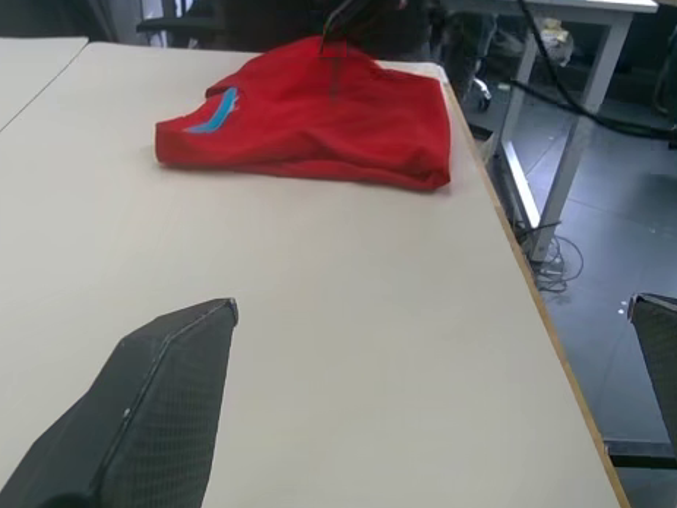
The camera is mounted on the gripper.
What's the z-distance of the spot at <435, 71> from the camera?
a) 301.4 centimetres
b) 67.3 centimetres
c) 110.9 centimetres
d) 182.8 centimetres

b

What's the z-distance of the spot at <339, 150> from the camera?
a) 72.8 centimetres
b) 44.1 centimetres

b

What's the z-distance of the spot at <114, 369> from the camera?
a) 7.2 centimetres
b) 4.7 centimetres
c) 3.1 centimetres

a

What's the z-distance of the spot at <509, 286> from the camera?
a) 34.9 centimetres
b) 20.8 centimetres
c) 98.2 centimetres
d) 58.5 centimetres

a

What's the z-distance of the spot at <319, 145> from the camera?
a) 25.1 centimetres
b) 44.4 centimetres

b

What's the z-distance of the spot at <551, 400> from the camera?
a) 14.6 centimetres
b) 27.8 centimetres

b

